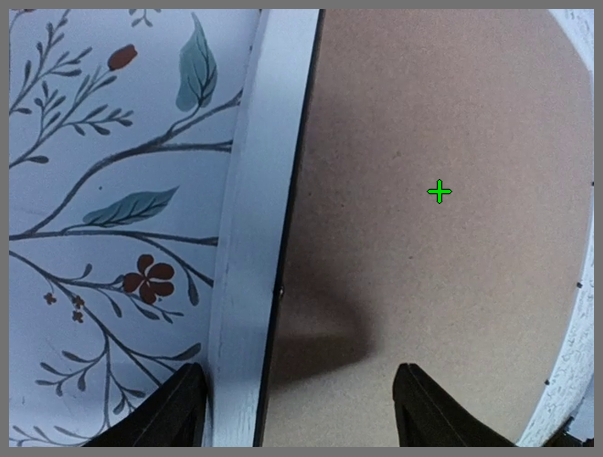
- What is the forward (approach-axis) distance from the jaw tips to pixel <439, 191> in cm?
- Still 5.1 centimeters.
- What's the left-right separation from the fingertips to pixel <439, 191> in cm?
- Something like 5.7 centimeters right.
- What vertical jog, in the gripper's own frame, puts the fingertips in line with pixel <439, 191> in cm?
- Shift 4.8 centimeters up to line up.
